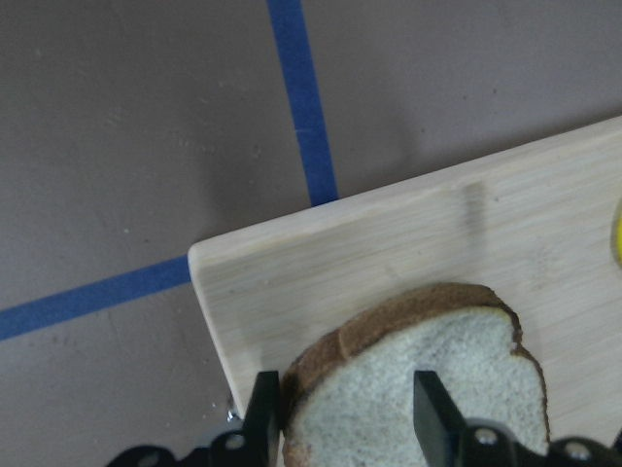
- Report the depth value at the crumb near x=388, y=388.
- 0.149 metres.
- What is the depth value of point x=215, y=54?
- 0.128 metres.
- Along the viewing direction, how far away is point x=219, y=147?
- 0.137 metres.
- Measure the straight-line distance from point x=215, y=54 to the crumb near x=388, y=388.
- 0.116 metres.
- From this vantage point, how far off is point x=118, y=132?
- 0.128 metres.
- Guess how far point x=64, y=298 is from the lens.
- 0.140 metres.
- I need the actual distance from point x=159, y=43 to point x=118, y=132, not the on-screen one.
- 0.027 metres.
- please estimate depth for point x=278, y=437
- 0.147 metres.
